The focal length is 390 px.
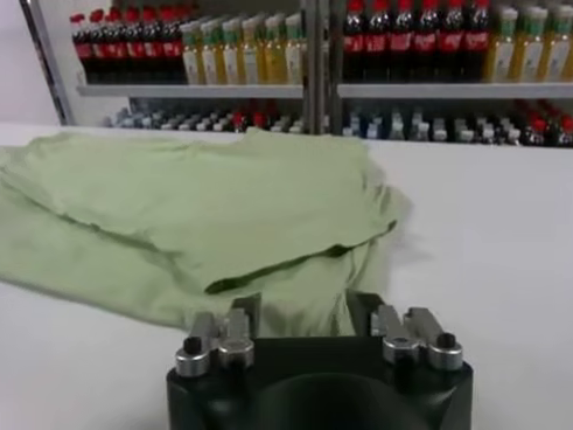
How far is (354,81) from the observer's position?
4.035 ft

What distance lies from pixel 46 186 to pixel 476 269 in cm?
48.0

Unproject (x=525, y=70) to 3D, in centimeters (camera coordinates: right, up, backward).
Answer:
(68.6, 41.2, -108.4)

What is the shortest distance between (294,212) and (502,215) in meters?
0.200

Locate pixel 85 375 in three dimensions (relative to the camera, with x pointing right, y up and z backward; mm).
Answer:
(-121, -97, -234)

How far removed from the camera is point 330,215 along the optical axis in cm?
36.7

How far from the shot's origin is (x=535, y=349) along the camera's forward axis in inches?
9.08

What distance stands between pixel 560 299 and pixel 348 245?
0.514 feet

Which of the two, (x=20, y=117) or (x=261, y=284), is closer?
(x=261, y=284)

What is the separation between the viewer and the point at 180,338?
0.255 metres

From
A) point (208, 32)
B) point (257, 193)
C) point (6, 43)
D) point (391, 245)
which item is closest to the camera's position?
point (391, 245)

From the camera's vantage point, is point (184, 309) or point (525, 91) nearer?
point (184, 309)

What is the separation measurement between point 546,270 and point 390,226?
0.415 feet

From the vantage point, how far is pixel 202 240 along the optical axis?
0.347 metres

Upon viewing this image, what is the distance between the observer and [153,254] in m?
0.338

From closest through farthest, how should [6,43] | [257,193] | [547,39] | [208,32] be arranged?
[257,193] < [547,39] < [208,32] < [6,43]

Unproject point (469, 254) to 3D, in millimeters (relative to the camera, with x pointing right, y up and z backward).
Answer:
(153, -33, -316)

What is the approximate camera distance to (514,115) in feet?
4.290

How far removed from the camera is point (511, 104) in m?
1.336

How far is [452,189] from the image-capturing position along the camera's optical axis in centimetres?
41.3

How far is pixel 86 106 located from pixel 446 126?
1869mm

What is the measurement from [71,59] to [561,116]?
224.2 centimetres

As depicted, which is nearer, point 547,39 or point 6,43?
point 547,39
